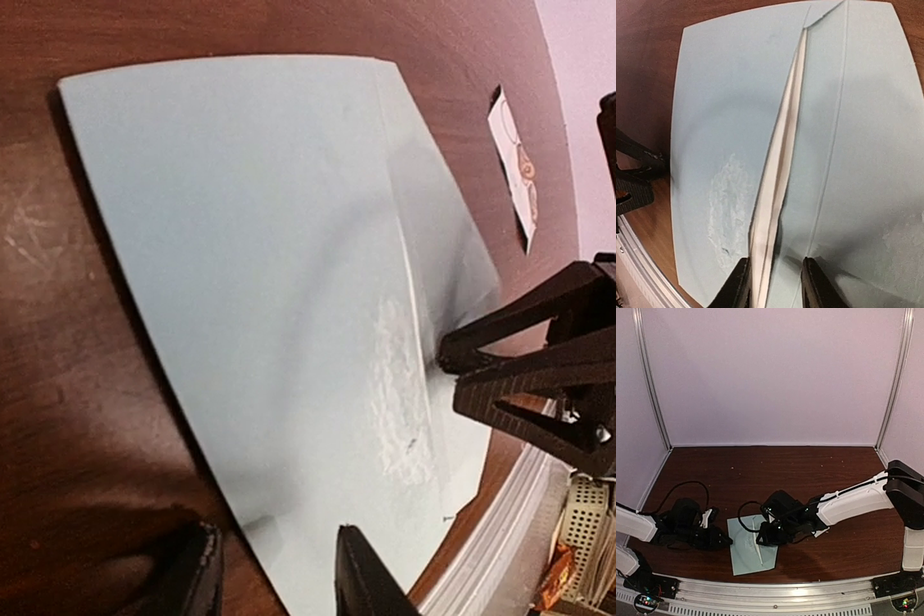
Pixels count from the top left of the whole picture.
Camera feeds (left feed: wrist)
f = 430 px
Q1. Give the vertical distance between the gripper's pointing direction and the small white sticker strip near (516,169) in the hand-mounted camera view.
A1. 7.7 cm up relative to the gripper axis.

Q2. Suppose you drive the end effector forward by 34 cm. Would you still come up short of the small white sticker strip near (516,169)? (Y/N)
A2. N.

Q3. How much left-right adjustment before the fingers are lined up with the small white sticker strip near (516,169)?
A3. Best guess: 16.8 cm to the right.

